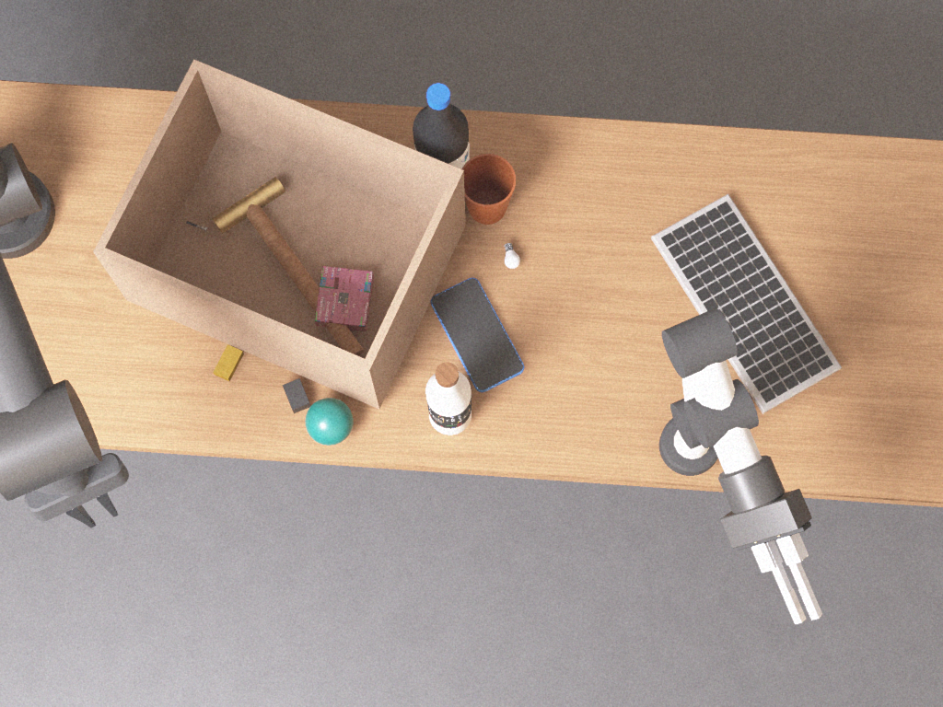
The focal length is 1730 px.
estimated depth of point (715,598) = 3.12 metres.
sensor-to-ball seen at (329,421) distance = 2.37 metres.
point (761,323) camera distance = 2.45 metres.
